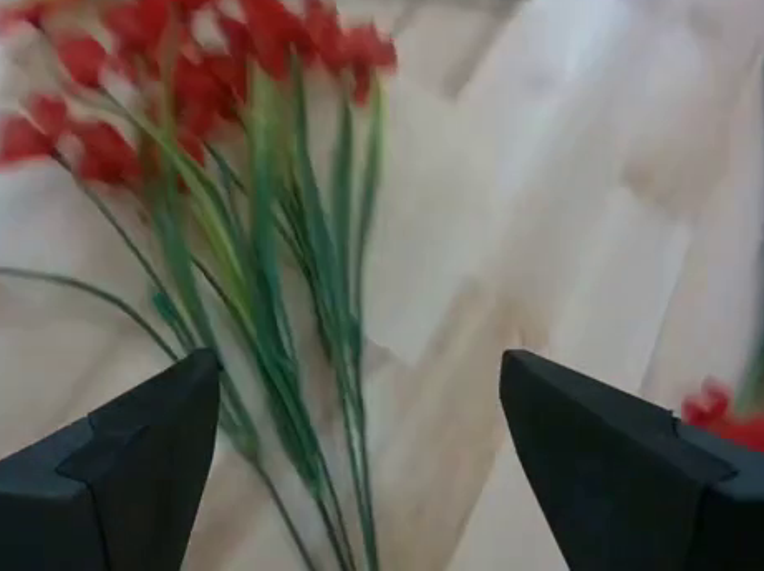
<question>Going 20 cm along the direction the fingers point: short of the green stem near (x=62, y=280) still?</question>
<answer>no</answer>
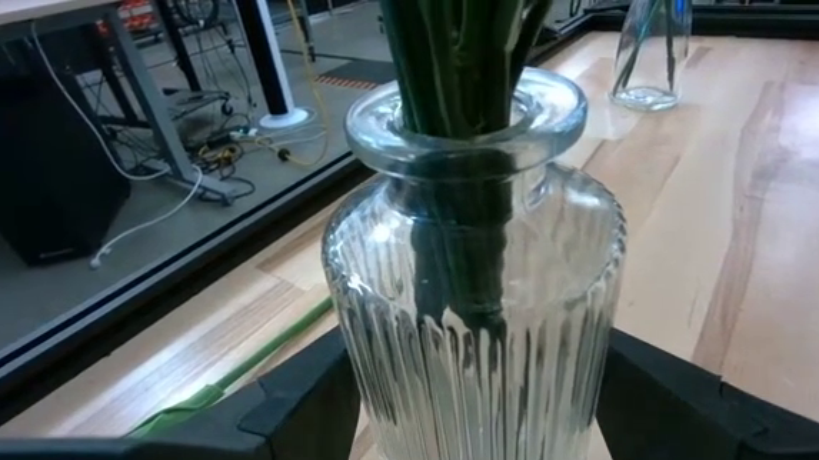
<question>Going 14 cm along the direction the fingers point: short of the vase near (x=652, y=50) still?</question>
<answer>yes</answer>
